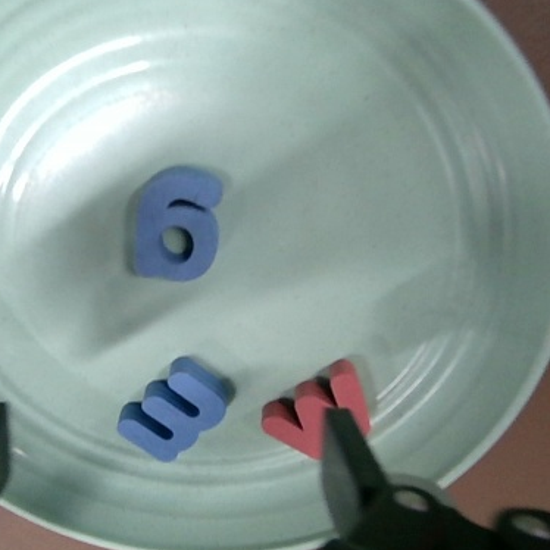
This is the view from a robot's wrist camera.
In this photo, is the small red foam letter at (294, 424) on the left or the right side of the gripper? right
The small red foam letter at (294, 424) doesn't move. Which way, right or left, does the plate at (125, 33) need to travel in the image to reach it? right
in the photo, does the small red foam letter at (294, 424) have to go down or up to get to the plate at (125, 33)? up
